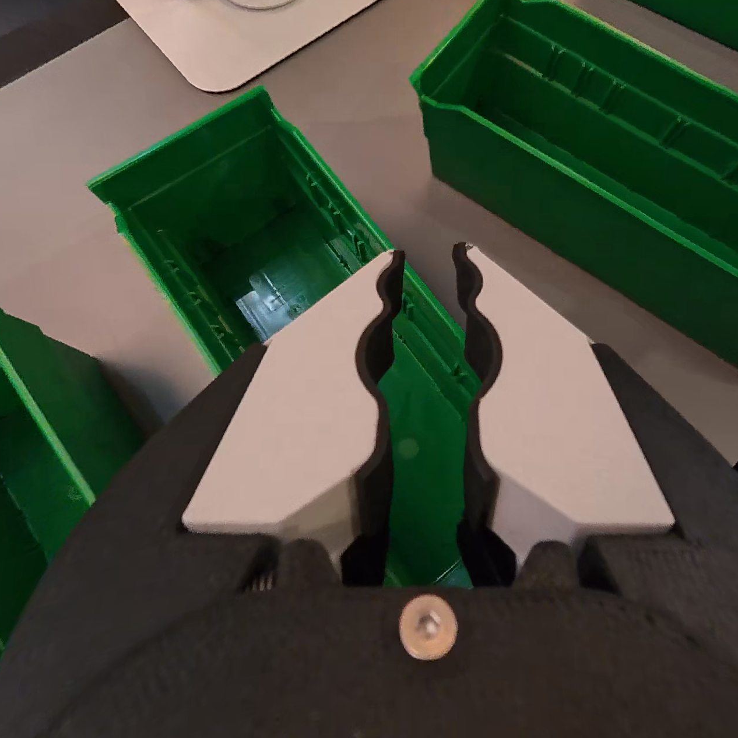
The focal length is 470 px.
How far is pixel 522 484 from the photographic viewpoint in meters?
0.07

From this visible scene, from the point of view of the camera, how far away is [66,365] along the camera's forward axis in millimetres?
293

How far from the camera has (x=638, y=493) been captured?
0.07 metres

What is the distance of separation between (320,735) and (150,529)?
1.37 inches

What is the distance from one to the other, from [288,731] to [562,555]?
0.112ft

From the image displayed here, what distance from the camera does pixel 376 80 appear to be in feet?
1.18

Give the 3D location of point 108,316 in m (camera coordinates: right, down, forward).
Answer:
(-0.176, -0.041, 0.349)

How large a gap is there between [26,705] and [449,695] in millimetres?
43

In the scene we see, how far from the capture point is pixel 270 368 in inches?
3.65

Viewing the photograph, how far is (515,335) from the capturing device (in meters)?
0.09

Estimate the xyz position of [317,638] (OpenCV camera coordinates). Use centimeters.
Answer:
(-0.5, 2.7, 5.4)

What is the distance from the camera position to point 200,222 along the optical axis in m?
0.31

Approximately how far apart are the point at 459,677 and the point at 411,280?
0.20m

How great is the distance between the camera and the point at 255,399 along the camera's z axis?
8.7 cm

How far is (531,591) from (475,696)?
12 mm

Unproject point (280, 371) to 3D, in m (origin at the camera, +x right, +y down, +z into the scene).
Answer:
(-0.016, -0.001, 0.092)

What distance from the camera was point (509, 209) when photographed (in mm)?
308
